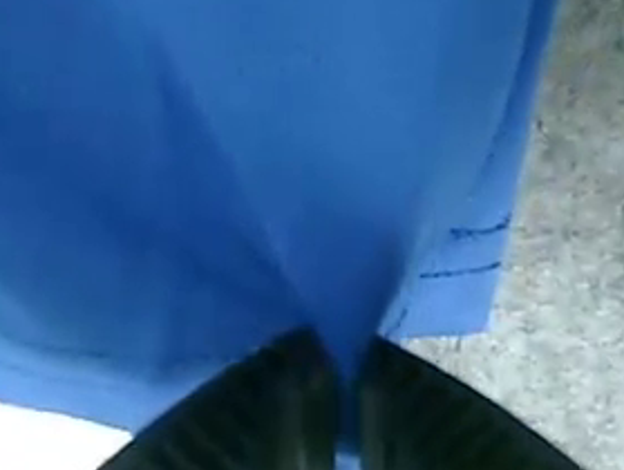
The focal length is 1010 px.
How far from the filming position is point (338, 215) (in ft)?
0.422

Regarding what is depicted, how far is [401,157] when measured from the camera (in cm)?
12.5

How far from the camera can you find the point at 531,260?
0.175 m

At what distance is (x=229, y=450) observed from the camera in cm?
10.9

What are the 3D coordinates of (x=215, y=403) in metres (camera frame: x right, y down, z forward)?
(-0.011, 0.019, 0.117)

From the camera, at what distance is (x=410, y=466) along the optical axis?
10.8 centimetres

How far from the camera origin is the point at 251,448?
11.0 centimetres

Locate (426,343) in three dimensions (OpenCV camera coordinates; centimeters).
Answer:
(2.0, 1.9, 17.9)

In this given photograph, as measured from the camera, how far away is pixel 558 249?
0.573 feet

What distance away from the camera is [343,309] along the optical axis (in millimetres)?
133

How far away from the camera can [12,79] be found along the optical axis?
0.405 ft
